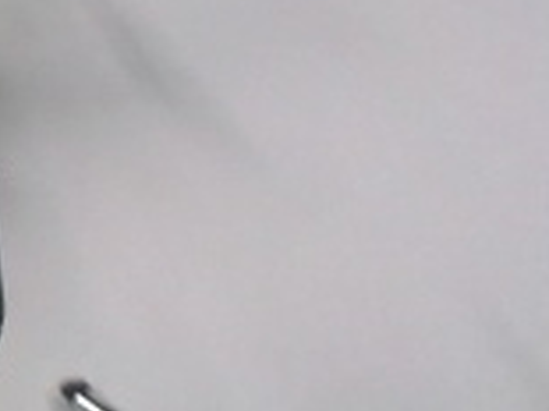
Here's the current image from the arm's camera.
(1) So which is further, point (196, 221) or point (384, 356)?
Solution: Point (196, 221).
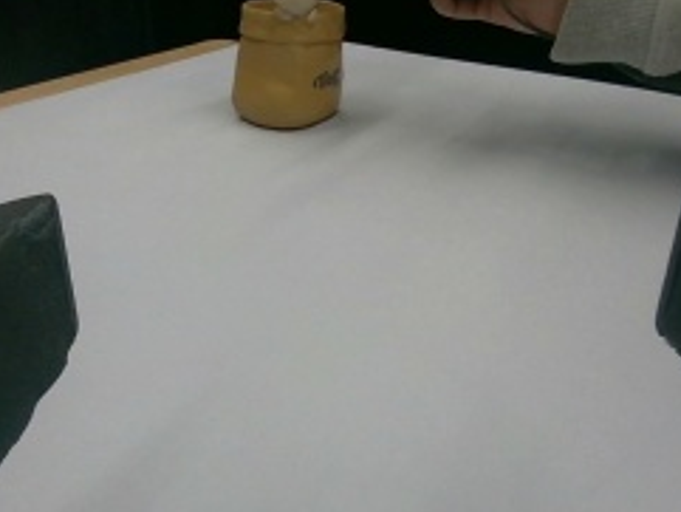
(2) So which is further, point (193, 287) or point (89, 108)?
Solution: Point (89, 108).
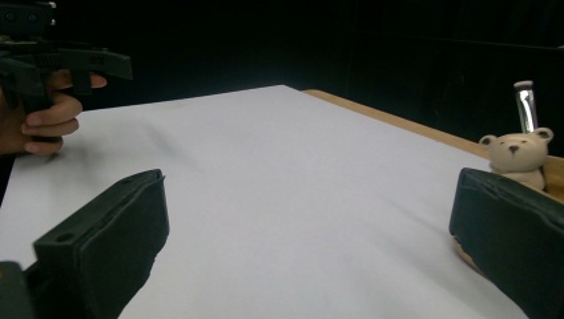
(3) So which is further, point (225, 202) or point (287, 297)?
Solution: Point (225, 202).
